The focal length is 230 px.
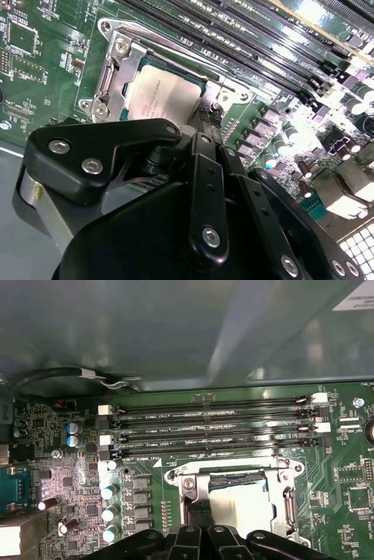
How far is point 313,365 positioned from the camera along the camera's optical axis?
13.6 centimetres

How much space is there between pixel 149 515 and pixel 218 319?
13.9cm

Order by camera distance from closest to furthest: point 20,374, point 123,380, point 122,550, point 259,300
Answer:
point 259,300, point 122,550, point 20,374, point 123,380

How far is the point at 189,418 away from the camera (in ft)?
0.56

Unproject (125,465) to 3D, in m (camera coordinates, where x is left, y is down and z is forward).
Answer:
(0.044, 0.032, 0.169)

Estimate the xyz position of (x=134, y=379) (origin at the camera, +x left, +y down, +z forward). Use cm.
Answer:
(3.4, -2.8, 15.3)

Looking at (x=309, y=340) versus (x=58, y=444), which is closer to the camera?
(x=309, y=340)

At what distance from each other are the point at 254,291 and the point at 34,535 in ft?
0.60

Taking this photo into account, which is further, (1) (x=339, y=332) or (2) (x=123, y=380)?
(2) (x=123, y=380)

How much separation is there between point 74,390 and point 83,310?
3.63 inches

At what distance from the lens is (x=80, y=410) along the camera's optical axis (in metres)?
0.17

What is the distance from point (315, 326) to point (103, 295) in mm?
75

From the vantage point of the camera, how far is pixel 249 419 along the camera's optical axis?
0.562 feet

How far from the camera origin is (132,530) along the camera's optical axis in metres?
0.16

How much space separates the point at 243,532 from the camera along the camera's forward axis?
16.1 cm

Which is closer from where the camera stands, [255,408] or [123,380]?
[123,380]

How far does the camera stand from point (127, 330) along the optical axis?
0.09 m

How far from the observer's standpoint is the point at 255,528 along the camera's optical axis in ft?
0.53

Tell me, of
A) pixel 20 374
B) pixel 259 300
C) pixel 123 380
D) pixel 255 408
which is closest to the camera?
pixel 259 300

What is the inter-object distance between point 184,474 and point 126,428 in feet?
0.18

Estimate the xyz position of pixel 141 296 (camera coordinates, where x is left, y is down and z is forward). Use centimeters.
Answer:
(1.3, -3.7, 6.7)

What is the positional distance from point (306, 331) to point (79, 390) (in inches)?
5.34

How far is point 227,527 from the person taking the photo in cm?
11.5
